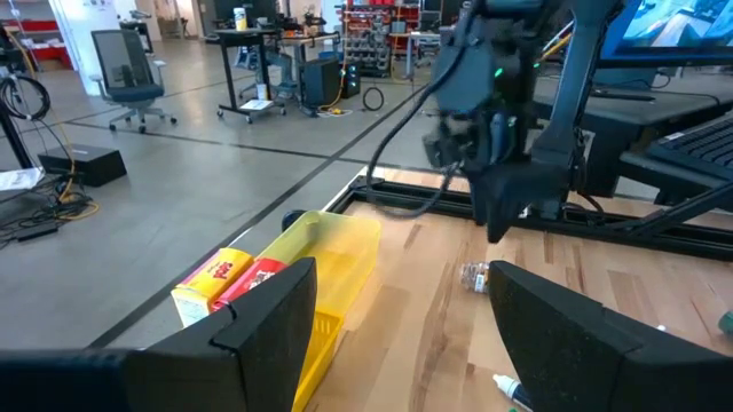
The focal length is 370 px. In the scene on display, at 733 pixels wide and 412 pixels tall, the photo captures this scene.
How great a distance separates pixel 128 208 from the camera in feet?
8.179

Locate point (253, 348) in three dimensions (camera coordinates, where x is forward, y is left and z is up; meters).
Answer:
(0.063, 0.020, -0.024)

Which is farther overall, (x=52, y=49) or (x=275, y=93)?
(x=52, y=49)

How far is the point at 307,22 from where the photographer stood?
15.597ft

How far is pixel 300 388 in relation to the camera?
32.7 cm

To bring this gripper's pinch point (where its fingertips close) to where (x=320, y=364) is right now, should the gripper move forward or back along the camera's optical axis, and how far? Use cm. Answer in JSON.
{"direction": "forward", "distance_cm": 24.6}

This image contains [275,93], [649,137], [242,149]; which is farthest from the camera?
[275,93]

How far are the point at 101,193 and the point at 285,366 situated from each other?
3240mm

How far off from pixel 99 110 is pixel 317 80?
2.752 meters

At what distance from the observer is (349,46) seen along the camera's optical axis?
17.311ft

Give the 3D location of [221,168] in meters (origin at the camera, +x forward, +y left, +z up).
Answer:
(3.056, 1.223, 0.335)

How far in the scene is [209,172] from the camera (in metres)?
2.989

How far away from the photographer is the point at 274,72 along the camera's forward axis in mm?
4723

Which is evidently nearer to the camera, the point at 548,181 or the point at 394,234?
the point at 548,181

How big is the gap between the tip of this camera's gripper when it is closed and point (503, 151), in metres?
0.296

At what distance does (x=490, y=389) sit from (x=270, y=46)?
4408mm

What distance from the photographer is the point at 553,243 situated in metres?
0.614

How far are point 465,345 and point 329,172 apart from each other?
2.620m

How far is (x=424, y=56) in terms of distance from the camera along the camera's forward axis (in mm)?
5882

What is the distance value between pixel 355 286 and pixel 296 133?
3.531 meters

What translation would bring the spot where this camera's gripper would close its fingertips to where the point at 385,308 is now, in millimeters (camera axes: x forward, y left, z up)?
(377, -10, -111)

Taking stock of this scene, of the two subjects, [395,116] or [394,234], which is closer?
[394,234]

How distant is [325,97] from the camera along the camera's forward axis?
14.633 feet

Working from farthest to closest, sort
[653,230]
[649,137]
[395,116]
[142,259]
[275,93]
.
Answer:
[275,93], [395,116], [142,259], [649,137], [653,230]

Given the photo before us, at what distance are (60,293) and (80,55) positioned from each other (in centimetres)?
429.1

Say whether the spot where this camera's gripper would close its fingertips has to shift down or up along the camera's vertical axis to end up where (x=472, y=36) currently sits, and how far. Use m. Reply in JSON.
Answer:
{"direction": "up", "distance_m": 0.165}

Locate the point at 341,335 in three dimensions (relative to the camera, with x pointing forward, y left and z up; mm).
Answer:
(446, 34, -152)
